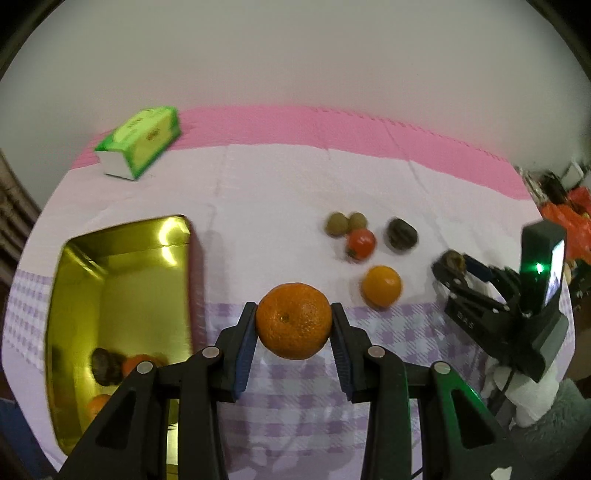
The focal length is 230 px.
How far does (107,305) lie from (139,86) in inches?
17.81

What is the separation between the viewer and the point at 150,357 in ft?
0.516

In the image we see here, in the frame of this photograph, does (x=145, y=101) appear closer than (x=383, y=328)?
No

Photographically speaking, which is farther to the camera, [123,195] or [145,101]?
[145,101]

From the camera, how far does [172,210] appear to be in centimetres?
24.8

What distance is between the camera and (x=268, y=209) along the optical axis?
256mm

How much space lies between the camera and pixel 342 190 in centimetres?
28.2

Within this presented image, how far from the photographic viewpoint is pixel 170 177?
278mm

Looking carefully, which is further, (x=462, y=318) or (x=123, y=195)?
(x=123, y=195)

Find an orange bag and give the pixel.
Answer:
(576, 229)

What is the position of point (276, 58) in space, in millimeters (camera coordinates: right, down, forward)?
(-32, -355, 308)

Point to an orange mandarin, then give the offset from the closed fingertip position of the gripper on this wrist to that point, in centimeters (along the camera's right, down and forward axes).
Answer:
(294,327), offset (0.0, -0.1, -3.4)

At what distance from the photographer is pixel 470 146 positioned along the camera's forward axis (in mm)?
411

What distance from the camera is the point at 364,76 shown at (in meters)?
0.331

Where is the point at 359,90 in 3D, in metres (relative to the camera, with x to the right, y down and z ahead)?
(0.130, -0.320, 0.358)

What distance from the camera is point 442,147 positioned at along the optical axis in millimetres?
383

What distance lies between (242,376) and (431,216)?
303 millimetres

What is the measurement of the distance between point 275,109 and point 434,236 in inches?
14.54

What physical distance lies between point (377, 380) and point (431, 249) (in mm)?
234

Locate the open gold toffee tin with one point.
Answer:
(111,295)
